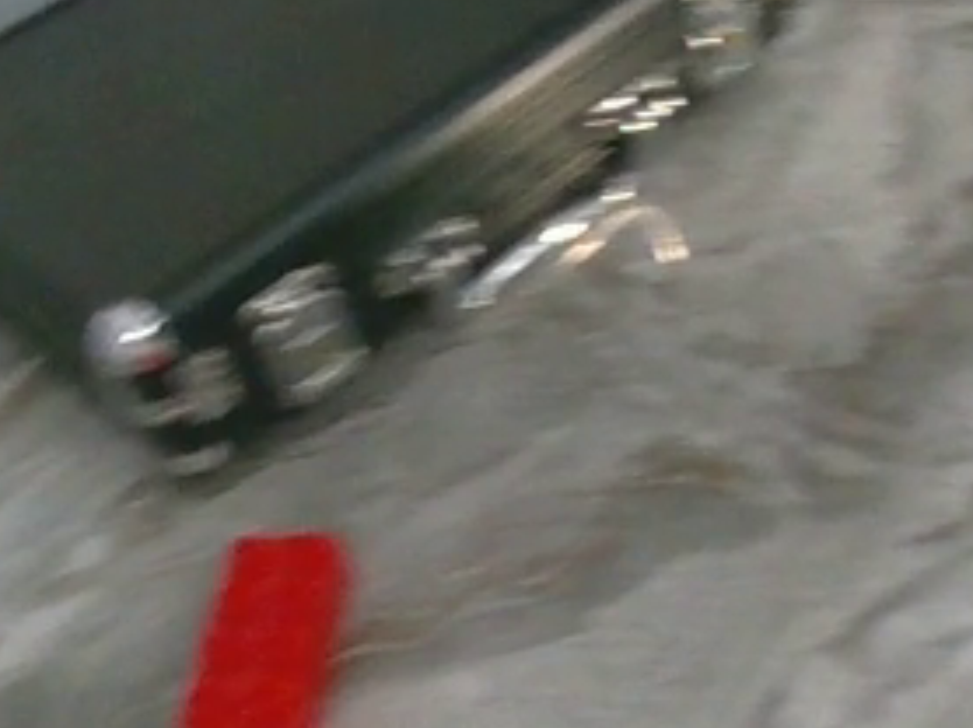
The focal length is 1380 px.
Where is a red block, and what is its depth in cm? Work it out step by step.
Position in the image: (271, 649)
Edges: (199, 633), (339, 666)
Size in the image = √((339 - 199)² + (666 - 633)²) = 144 px
Physical size ≈ 3.8 cm
Depth = focal length × physical size / size in the image = 1380 × 3.8 / 144 = 36.4 cm
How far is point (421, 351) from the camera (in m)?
0.458
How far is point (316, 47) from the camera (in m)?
0.464
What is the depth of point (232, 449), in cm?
42.6
